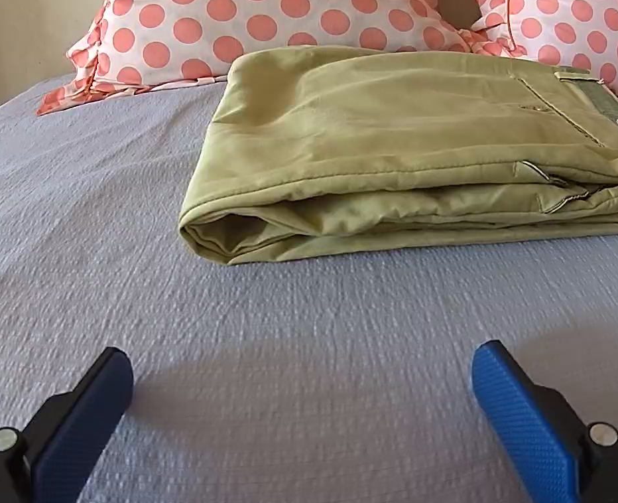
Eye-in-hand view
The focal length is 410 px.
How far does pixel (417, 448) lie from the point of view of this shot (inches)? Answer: about 3.8 inches
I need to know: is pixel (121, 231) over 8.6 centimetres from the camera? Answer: yes
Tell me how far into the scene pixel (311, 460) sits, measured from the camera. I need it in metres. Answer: about 0.094 metres
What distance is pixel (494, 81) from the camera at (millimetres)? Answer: about 277 millimetres
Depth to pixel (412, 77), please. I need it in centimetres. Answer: about 25.9 centimetres
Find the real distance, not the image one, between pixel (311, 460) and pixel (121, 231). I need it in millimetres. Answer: about 131 millimetres
